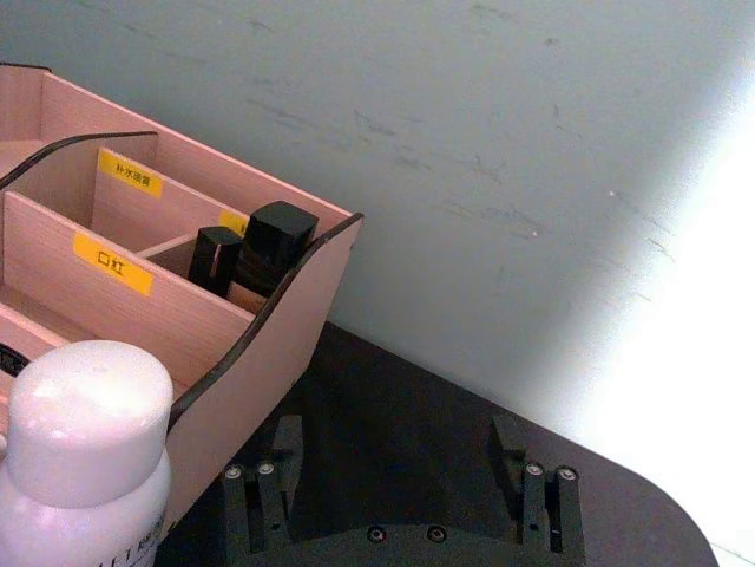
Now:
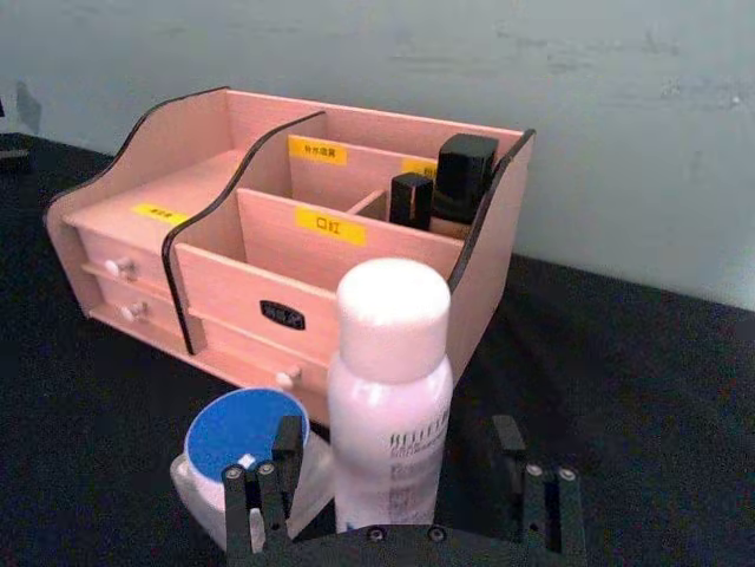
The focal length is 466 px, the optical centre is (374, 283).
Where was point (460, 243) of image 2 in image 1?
[250, 320]
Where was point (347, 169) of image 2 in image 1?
[160, 203]
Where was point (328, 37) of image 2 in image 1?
[188, 56]
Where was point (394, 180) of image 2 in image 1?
[201, 231]
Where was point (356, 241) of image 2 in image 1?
[140, 288]
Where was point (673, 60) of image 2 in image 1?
[494, 186]
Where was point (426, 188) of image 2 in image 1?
[233, 249]
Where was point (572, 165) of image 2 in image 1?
[400, 253]
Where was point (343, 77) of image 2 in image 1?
[196, 102]
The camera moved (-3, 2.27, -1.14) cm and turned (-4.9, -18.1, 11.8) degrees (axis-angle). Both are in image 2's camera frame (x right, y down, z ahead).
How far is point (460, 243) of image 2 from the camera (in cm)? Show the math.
Same point in image 1: (250, 320)
Lens distortion: small
With the camera's turn undone = (250, 320) rotated by (4.9, 18.1, -11.8) degrees = (405, 288)
Disparity in x = 405 - 460 = -55 px
Pixels from centre = 405 - 374 = 31 px
Depth = (focal length * move right - pixels from centre * move ahead) / disparity = (466 * (-3) - 31 * (-1.14)) / (-55) = (-1398 - (-35.34)) / (-55) = -1362.66 / (-55) = 24.8 cm
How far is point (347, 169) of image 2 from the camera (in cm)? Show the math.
Same point in image 1: (160, 203)
Lens distortion: small
With the camera's turn undone = (160, 203) rotated by (4.9, 18.1, -11.8) degrees = (303, 198)
Disparity in x = 303 - 347 = -44 px
Pixels from centre = 303 - 374 = -71 px
Depth = (focal length * move right - pixels from centre * move ahead) / disparity = (466 * (-3) - (-71) * (-1.14)) / (-44) = (-1398 - 80.94) / (-44) = -1478.94 / (-44) = 33.6 cm
